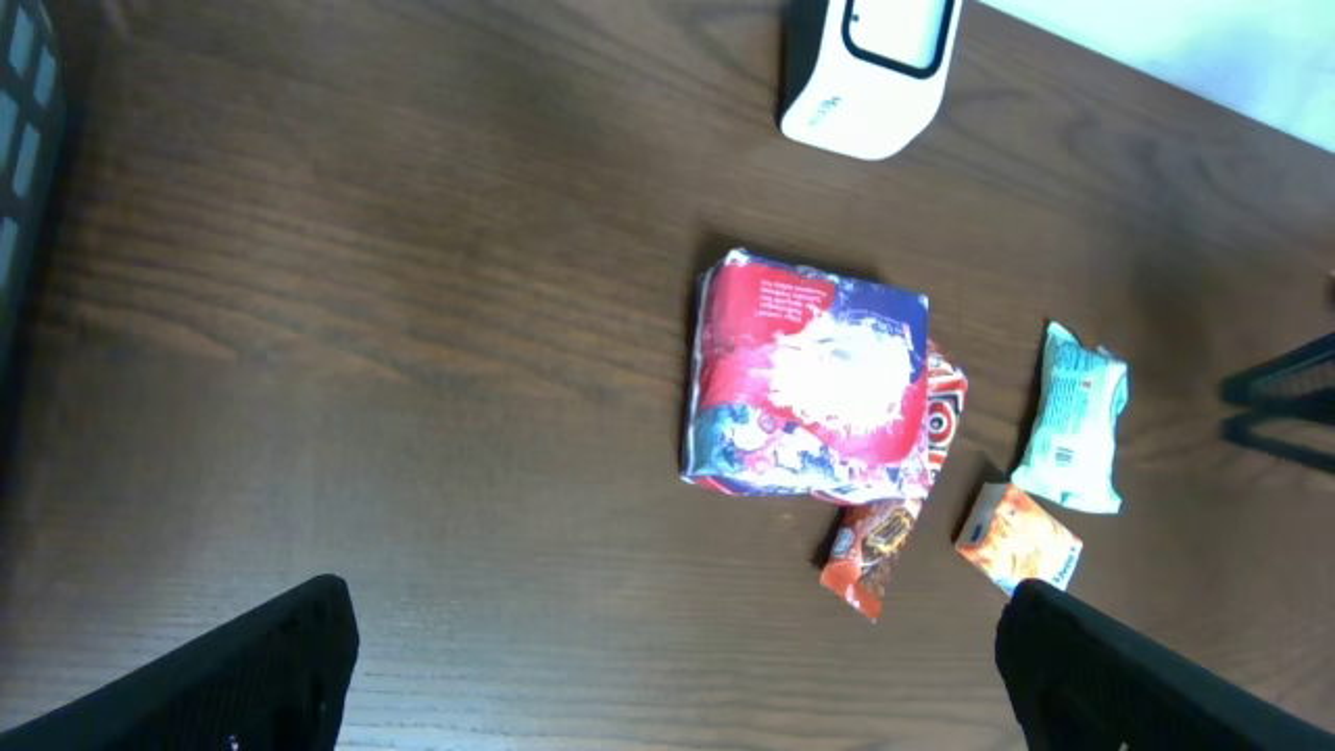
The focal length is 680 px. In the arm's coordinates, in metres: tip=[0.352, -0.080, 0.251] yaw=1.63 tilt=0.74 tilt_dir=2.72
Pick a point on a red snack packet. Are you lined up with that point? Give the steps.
Red snack packet: pixel (879, 522)
Going straight down, the gripper lands at: (463, 536)
Error right in the picture ≈ 0.226 m
Error up in the picture ≈ 0.008 m
Picture right, in the arm's axes = (cos(yaw), sin(yaw)) = (cos(1.63), sin(1.63)) = (-0.059, 0.998)
Picture up, in the arm's axes = (-sin(yaw), cos(yaw)) = (-0.998, -0.059)
Move = error right × picture right + error up × picture up = 0.226 × (-0.059, 0.998) + 0.008 × (-0.998, -0.059) = (-0.021, 0.225) m
Goal = tip + move = (0.352, -0.080) + (-0.021, 0.225) = (0.331, 0.145) m
Length of the move = √((-0.021)² + 0.225²) = 0.226 m
Lined up (within 0.02 m)? 0.226 ≥ 0.02, so no
